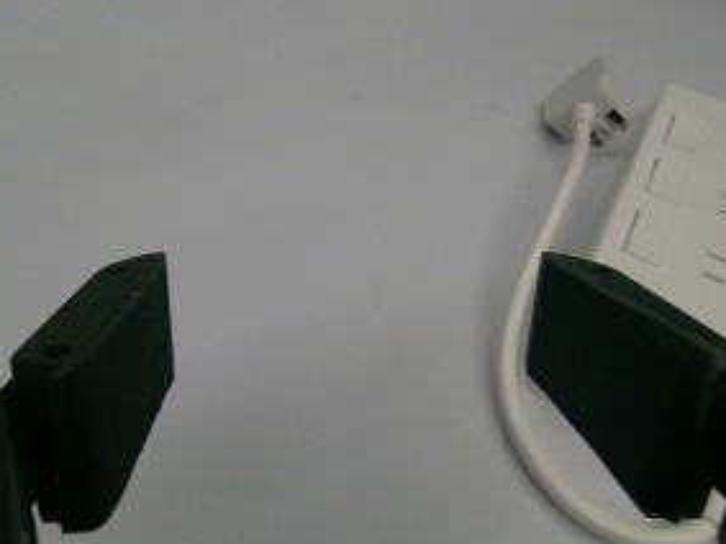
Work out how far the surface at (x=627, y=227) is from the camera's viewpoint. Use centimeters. 23.6
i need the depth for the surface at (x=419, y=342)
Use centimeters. 21.5
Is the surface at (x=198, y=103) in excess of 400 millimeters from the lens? No
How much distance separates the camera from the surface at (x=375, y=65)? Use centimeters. 33.6
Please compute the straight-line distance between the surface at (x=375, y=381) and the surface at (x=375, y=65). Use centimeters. 21.1
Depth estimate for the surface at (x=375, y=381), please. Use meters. 0.201
